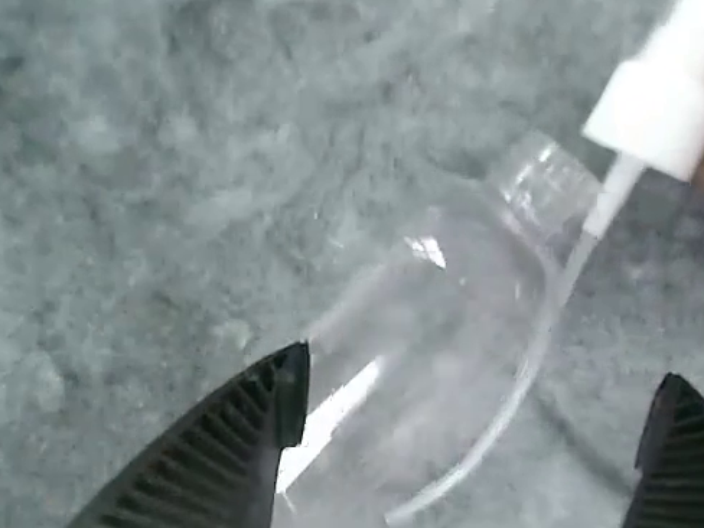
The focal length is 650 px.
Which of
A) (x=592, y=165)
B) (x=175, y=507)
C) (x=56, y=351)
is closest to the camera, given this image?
(x=175, y=507)

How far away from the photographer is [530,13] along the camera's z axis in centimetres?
13.9

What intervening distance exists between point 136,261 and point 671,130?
123mm

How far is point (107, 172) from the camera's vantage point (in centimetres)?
15.7

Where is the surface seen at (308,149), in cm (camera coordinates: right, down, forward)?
(-1.0, -2.7, 15.1)

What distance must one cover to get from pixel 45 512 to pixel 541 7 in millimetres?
181

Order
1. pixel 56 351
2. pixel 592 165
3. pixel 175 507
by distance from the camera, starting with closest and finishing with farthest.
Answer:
1. pixel 175 507
2. pixel 592 165
3. pixel 56 351

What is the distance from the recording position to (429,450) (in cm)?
16.9

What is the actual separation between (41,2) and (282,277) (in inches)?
3.20

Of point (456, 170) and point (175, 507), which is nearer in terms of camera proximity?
point (175, 507)

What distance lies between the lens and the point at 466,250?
0.154 m

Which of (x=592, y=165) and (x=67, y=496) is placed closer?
(x=592, y=165)

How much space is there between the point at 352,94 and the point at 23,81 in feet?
0.248

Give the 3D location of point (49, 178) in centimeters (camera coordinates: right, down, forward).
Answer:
(-7.2, -2.0, 15.9)

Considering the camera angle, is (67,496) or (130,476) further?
(67,496)

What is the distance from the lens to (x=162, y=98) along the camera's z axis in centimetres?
15.1

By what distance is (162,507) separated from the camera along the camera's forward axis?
0.293 ft

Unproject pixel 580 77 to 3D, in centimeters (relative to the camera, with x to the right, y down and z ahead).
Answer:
(5.1, -4.1, 14.2)

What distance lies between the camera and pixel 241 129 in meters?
0.151

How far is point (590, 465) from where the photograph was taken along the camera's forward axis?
16.6 cm

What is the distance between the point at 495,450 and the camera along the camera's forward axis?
0.551ft

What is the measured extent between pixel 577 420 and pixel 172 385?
0.341ft

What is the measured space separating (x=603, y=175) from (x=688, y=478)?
2.97 inches
